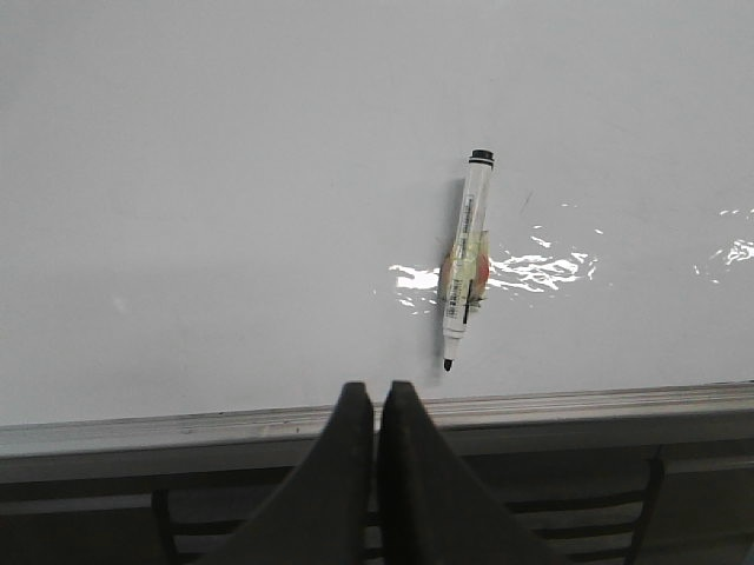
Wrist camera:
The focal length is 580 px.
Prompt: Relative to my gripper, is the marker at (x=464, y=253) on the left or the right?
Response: right

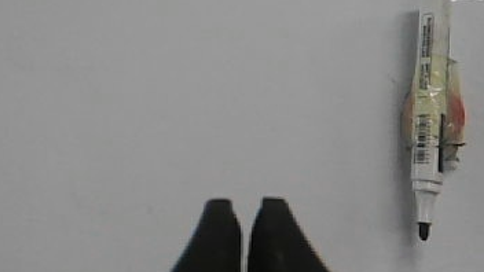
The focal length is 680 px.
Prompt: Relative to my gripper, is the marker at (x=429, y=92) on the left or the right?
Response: right

